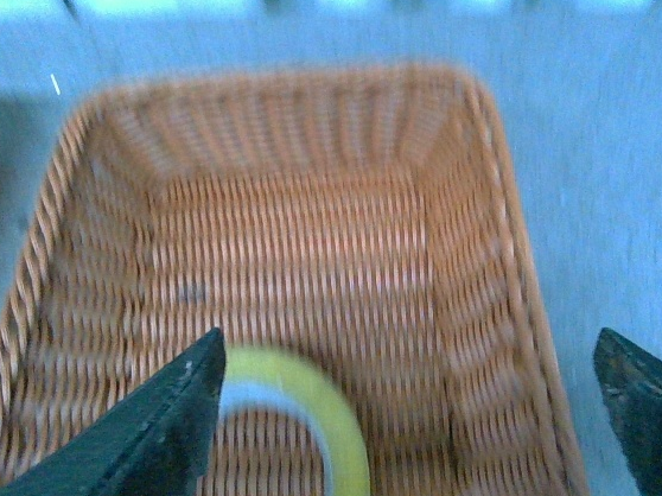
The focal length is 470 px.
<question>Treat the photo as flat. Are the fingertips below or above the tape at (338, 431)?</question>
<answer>above</answer>
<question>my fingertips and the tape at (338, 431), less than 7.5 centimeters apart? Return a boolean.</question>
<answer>false</answer>
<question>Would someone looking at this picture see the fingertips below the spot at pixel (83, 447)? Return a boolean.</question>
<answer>false</answer>
